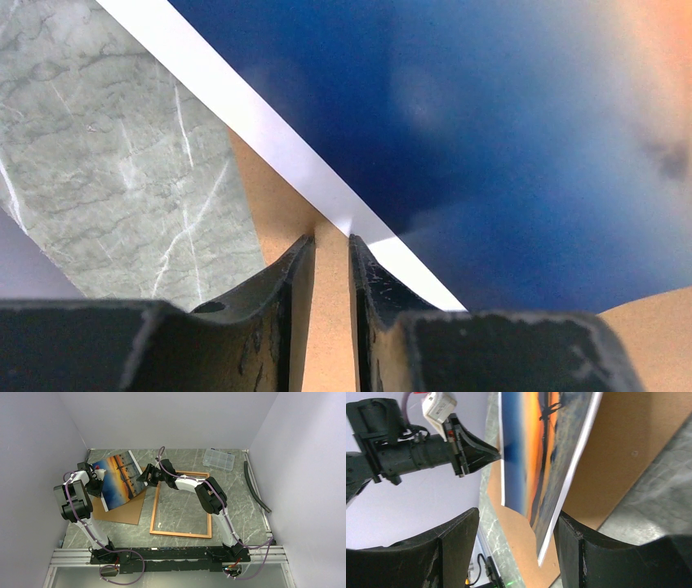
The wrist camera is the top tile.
Depth-wise, which is further back, the spot at (217, 232) or the spot at (622, 91)? Answer: spot at (217, 232)
Estimate the distance that separates the spot at (117, 233) and the board at pixel (331, 326). (Unit: centimeters) Answer: 11.2
Looking at this photo, what's the depth of the board at pixel (331, 326) (centimeters)? Answer: 18.5
Tell me the distance between the camera and the spot at (41, 18). (Unit: centimeters) Answer: 10.9
Which object has the greater depth, the spot at (304, 90) or the spot at (117, 233)? Answer: spot at (117, 233)
How far is the spot at (265, 322) from where the picture was taken (centimeters)? Answer: 6.4
From where this photo was taken, how far away is the spot at (456, 192) (centimeters)? Answer: 13.7
Taking depth into account, what's the distance between the spot at (622, 91) and the spot at (265, 322) (centimeters)? Answer: 13.0
